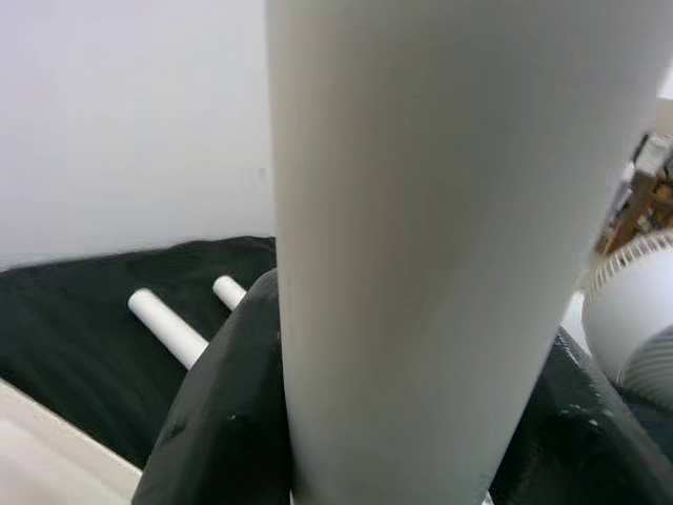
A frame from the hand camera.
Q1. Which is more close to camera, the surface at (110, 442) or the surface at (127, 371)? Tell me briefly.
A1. the surface at (110, 442)

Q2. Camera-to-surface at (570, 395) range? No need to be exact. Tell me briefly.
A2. Roughly 0.06 metres from the viewpoint.

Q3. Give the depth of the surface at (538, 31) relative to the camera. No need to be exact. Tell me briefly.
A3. About 0.04 metres.

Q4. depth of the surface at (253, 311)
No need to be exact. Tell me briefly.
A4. Roughly 0.07 metres from the viewpoint.

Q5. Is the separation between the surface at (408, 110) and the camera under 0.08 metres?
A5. Yes.

